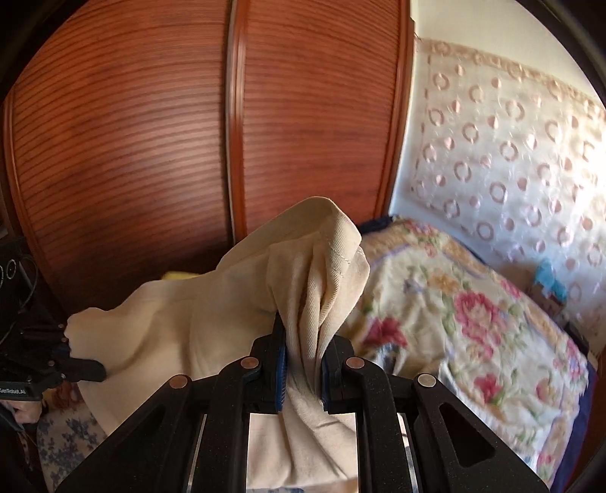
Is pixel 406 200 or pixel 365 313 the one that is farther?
pixel 406 200

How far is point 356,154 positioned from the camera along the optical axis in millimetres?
831

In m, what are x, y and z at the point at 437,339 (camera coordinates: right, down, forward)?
(0.396, 0.239, 0.581)

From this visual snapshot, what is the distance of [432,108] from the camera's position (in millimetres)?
1329

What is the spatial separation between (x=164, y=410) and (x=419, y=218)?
6.772 feet

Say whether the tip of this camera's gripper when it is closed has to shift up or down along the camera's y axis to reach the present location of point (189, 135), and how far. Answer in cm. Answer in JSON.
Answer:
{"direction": "up", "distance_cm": 36.1}

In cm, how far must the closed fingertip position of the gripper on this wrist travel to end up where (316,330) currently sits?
4.2

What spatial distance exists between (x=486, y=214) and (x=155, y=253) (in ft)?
6.261

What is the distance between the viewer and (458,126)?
122.8cm

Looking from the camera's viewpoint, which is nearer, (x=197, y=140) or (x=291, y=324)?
(x=291, y=324)

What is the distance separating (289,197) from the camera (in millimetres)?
769

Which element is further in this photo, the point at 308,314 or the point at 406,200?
the point at 406,200

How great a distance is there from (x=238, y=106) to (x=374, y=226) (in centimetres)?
78.1

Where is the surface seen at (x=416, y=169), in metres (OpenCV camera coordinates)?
(0.936, -0.726, 1.677)

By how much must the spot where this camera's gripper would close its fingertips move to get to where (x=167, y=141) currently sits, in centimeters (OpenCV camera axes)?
(-35.3, -34.0, 35.4)

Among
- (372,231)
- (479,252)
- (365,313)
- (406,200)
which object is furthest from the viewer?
(406,200)

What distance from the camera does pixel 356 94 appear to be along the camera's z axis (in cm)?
67.5

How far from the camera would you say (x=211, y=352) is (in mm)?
143

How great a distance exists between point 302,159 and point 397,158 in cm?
54.6

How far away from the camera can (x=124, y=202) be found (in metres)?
0.491

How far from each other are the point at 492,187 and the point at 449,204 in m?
0.399

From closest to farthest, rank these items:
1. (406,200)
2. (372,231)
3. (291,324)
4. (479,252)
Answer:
(291,324)
(372,231)
(479,252)
(406,200)

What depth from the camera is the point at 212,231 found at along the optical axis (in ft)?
2.334

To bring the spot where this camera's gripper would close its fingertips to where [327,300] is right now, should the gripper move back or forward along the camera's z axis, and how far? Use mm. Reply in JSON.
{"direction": "back", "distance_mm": 39}

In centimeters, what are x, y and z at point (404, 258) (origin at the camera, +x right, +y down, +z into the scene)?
(40.8, -0.1, 88.3)

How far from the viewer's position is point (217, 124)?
53.7cm

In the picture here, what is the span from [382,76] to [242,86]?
0.569 m
